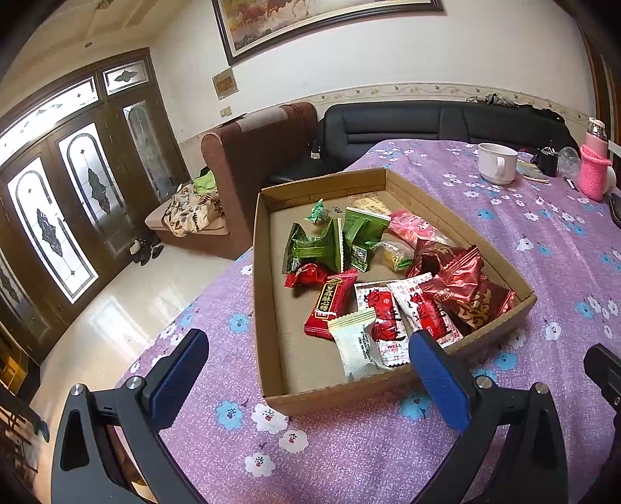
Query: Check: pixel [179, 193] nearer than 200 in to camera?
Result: Yes.
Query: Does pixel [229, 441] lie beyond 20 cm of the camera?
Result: No.
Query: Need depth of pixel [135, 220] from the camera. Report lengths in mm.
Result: 2320 mm.
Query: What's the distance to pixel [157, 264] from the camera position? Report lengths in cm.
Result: 208.9 cm.
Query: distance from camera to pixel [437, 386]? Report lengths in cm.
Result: 7.6 cm.
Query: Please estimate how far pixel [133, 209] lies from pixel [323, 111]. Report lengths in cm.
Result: 240.2 cm.
